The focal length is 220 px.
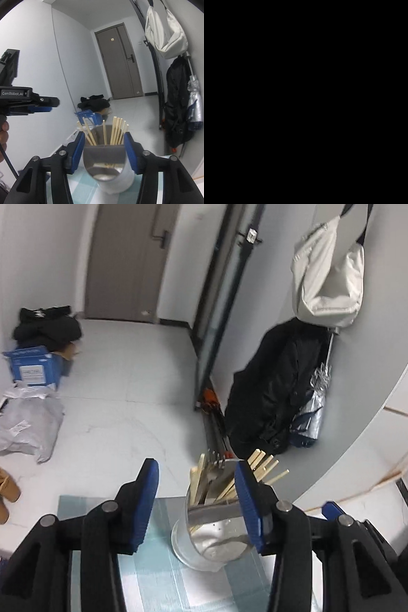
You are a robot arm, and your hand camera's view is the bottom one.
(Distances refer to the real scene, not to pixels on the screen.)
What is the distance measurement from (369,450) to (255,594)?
516 mm

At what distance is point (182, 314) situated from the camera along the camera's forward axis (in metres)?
2.305

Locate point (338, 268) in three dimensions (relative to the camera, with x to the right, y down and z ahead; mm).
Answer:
(343, -355, 378)

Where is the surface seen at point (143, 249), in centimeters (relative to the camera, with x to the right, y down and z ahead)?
(-60.5, -164.9, 171.5)

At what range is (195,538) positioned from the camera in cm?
23.3

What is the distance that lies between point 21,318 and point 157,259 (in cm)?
154.0

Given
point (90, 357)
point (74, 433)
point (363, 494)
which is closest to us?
point (74, 433)

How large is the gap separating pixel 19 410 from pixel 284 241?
54.80 inches

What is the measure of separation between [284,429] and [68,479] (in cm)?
82.9

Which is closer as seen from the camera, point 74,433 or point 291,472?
point 291,472

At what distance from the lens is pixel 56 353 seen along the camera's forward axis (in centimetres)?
95.1

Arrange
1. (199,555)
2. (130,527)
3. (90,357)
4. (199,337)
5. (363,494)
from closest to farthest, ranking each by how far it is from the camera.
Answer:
(130,527) < (199,555) < (363,494) < (90,357) < (199,337)

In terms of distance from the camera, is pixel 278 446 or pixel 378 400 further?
pixel 278 446

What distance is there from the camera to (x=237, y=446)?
675 mm

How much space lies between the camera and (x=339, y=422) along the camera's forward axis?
47.6 cm

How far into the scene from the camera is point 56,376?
1.049m

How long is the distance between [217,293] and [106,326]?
1193 millimetres

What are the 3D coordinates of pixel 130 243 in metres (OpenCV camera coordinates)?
(-0.731, -1.706, 1.633)

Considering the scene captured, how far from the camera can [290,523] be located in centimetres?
7.1

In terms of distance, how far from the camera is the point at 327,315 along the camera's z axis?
0.387 metres

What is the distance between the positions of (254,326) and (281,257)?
0.354 m

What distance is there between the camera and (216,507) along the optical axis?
0.786ft
